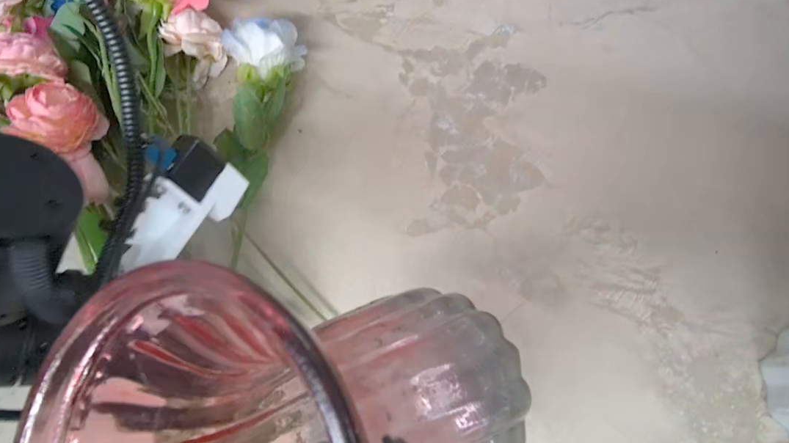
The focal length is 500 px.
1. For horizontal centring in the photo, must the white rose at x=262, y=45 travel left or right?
right
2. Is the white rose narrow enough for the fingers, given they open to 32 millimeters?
no
